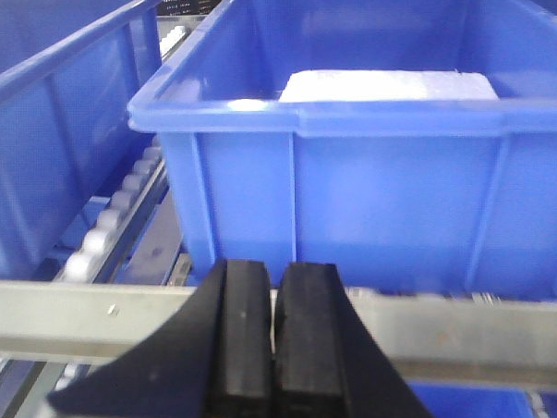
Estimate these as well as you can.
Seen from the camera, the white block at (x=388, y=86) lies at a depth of 54.3 centimetres.
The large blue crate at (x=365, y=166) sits 31.8 centimetres from the camera.
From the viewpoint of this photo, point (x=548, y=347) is 36.9 centimetres away.
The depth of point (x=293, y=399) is 7.6 centimetres.
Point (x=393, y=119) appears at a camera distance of 28.0 centimetres.
